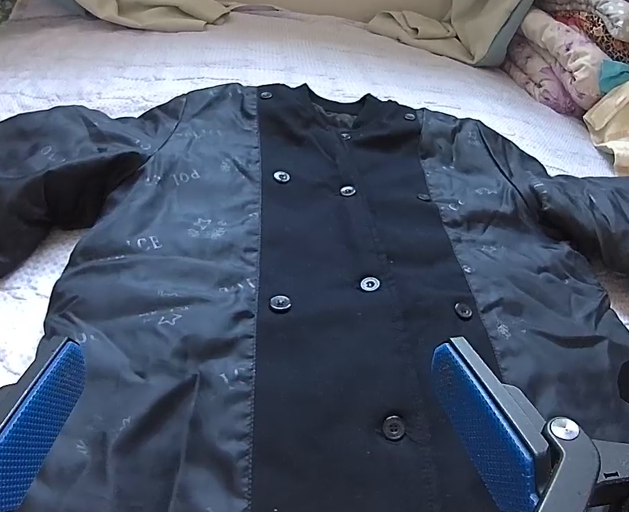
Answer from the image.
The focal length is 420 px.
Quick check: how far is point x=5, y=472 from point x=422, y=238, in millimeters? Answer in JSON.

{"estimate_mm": 357}

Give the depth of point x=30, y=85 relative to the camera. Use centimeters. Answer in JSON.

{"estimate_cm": 51.8}

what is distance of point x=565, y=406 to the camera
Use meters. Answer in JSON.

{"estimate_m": 0.246}

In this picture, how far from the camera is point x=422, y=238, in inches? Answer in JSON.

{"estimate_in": 14.7}

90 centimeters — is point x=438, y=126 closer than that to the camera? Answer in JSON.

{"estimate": true}

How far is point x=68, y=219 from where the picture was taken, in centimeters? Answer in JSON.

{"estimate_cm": 31.4}

